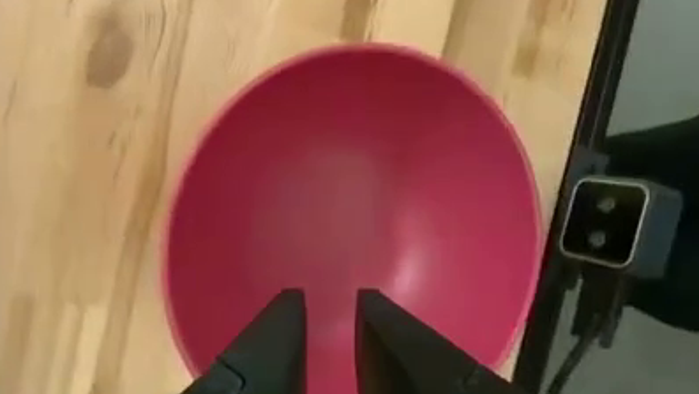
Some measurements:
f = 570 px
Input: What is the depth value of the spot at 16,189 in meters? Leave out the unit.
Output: 0.223
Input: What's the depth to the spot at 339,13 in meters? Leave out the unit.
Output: 0.279
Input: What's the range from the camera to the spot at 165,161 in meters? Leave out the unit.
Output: 0.248
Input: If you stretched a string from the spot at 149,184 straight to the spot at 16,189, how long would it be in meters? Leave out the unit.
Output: 0.054
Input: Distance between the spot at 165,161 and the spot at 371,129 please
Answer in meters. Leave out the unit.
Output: 0.092
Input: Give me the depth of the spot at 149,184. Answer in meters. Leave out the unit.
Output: 0.246
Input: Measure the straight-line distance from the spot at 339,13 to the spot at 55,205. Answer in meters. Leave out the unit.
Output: 0.158
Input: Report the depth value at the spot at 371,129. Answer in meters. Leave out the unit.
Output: 0.250
